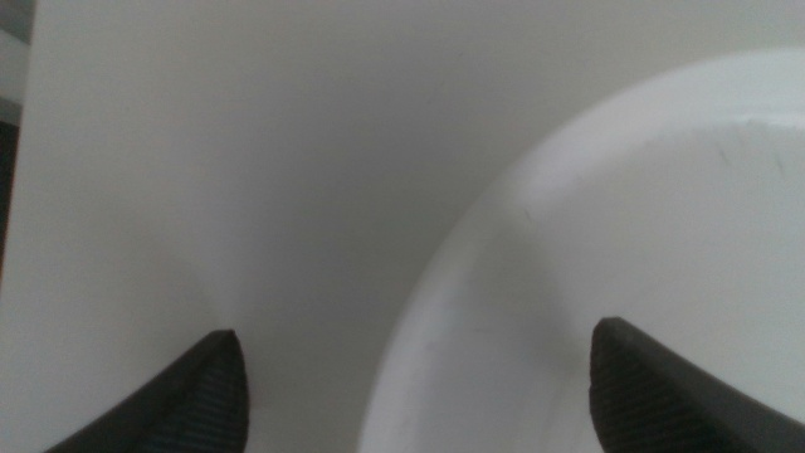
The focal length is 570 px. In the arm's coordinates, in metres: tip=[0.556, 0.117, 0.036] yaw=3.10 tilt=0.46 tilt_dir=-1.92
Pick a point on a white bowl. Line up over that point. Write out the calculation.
White bowl: pixel (604, 277)
Where the gripper would land: (408, 361)
Gap right in the image ≈ 0.051 m
Gap up in the image ≈ 0.019 m
Image right, in the arm's axes = (cos(yaw), sin(yaw)) = (cos(3.10), sin(3.10)) = (-0.999, 0.042)
Image up, in the arm's axes = (-sin(yaw), cos(yaw)) = (-0.042, -0.999)
Move = gap right * image right + gap up * image up = 0.051 * (-0.999, 0.042) + 0.019 * (-0.042, -0.999) = (-0.052, -0.017) m
Target = tip + move = (0.556, 0.117) + (-0.052, -0.017) = (0.504, 0.100) m
Distance to move = sqrt((-0.052)^2 + (-0.017)^2) = 0.055 m
Already lined up (within 0.02 m)? 0.055 >= 0.02, so no
